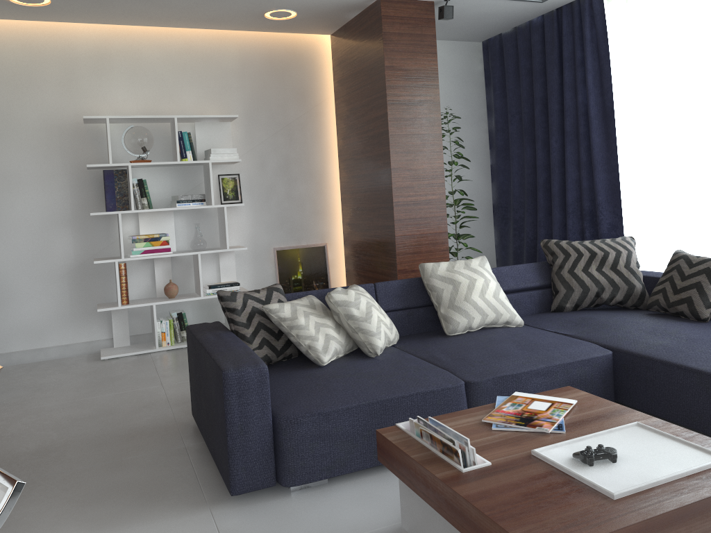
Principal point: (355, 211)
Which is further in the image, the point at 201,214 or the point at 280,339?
the point at 201,214

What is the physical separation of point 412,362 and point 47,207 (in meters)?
3.28

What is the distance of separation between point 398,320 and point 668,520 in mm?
2101

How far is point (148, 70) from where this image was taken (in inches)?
196

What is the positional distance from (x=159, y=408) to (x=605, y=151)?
368cm

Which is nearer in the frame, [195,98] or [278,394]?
[278,394]

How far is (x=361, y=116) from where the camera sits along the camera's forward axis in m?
4.97

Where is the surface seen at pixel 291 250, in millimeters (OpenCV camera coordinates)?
(-570, 347, 5439)

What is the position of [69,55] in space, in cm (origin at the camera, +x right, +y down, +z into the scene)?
(-222, -121, 475)

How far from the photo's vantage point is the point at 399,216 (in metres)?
4.57

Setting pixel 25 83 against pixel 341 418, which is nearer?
pixel 341 418

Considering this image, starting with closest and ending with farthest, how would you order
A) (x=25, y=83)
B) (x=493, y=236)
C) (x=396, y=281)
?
1. (x=396, y=281)
2. (x=25, y=83)
3. (x=493, y=236)

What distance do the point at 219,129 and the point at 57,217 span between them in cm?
144

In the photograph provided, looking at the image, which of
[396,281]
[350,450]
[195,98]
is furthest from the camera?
[195,98]

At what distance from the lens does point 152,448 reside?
283 cm

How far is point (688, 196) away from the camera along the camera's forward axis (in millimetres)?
4191

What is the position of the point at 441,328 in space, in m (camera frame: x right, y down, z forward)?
(0.50, 0.68, 3.55)

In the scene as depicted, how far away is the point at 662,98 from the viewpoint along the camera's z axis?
14.1 feet

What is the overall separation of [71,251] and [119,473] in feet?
8.59

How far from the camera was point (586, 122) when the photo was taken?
4948 mm

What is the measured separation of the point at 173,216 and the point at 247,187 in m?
0.66

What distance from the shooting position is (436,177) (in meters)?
4.69

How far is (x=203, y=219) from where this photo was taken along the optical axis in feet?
16.9
